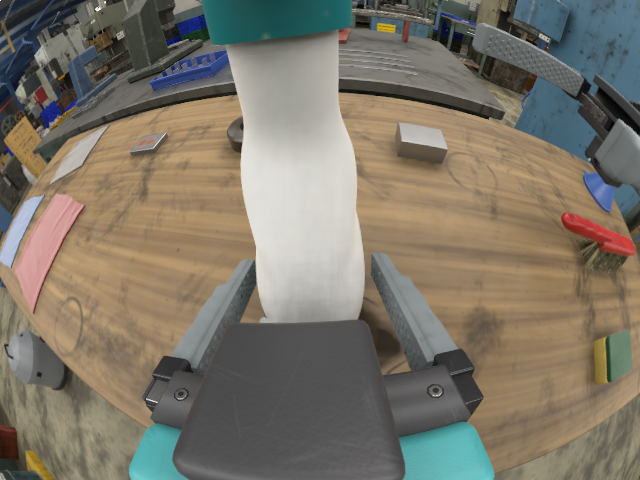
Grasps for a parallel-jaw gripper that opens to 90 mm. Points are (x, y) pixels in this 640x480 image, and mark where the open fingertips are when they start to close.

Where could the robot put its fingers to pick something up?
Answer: [[392, 132], [403, 158]]

